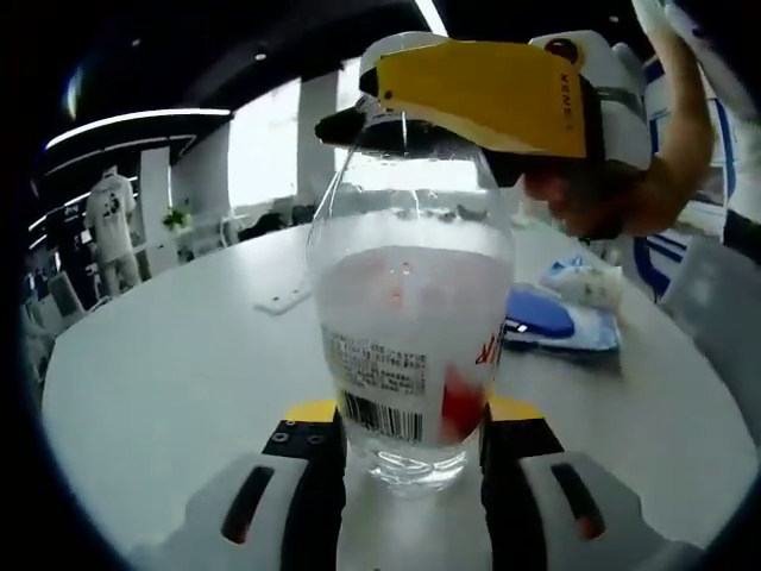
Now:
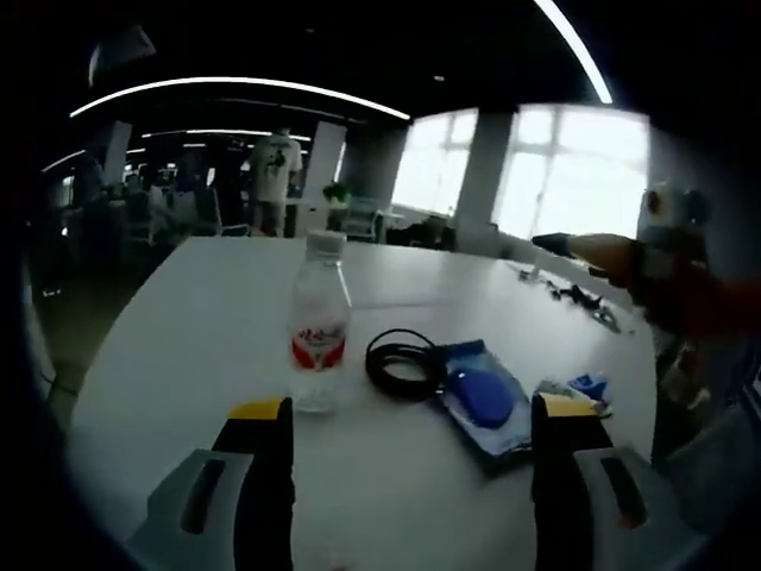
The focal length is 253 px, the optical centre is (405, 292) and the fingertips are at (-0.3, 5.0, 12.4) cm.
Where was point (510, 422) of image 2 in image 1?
[575, 321]
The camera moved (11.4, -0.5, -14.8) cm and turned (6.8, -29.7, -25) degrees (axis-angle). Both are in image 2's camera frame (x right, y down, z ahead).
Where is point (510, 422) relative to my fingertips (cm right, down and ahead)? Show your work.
Match in image 1: (575, 321)
Lens distortion: too large to triangulate
Depth ≈ 25.5 cm
Right of the camera ≈ 12.6 cm
Down from the camera ≈ 15.5 cm
Offset = (right, down, depth) - fingertips = (12.6, 15.5, 25.5) - (-0.3, 5.0, 12.4) = (12.9, 10.5, 13.1) cm
Between the fingers? no
